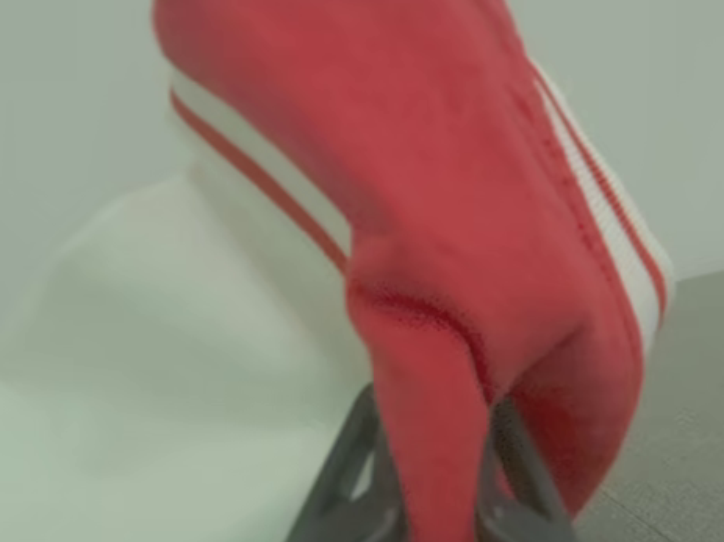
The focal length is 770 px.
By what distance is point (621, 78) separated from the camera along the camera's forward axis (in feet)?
2.668

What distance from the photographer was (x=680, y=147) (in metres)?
0.889

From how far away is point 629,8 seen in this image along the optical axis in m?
0.790

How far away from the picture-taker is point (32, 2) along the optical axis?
0.523 meters

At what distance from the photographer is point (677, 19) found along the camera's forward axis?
82.7 centimetres
